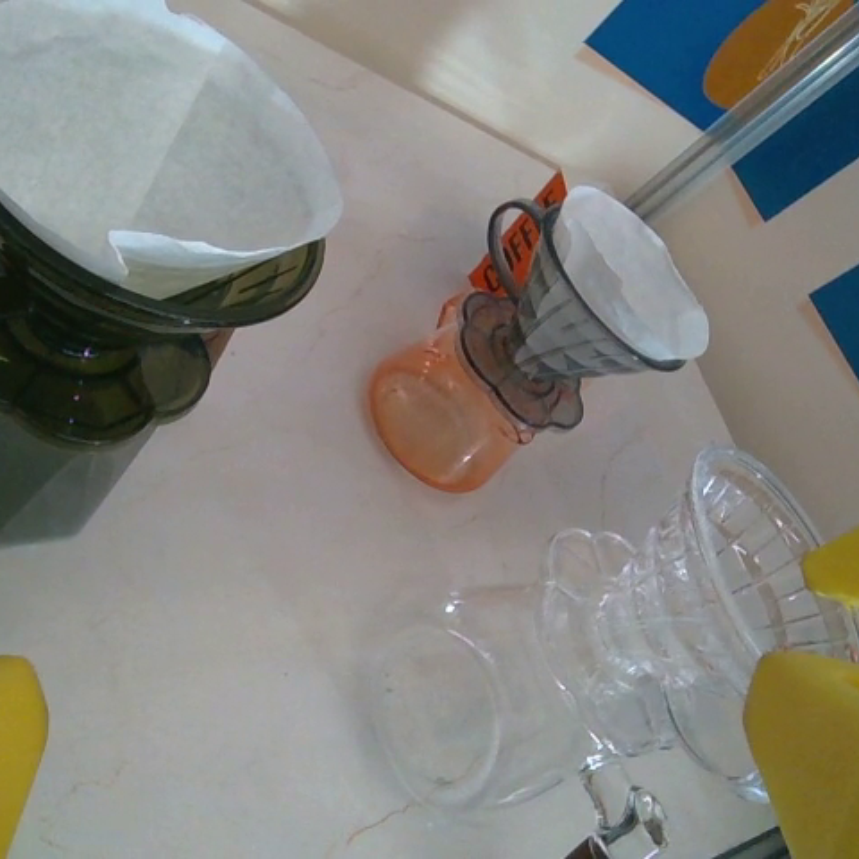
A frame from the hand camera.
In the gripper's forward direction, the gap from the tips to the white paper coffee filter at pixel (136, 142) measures 6.0 inches.
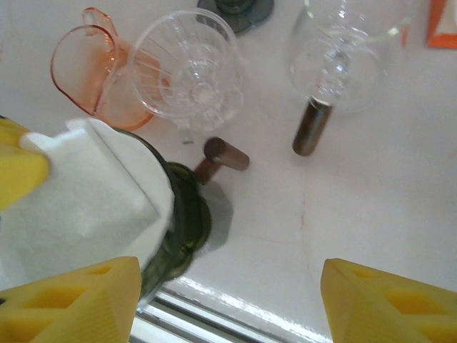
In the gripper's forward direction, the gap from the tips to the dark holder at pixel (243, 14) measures 12.1 inches.
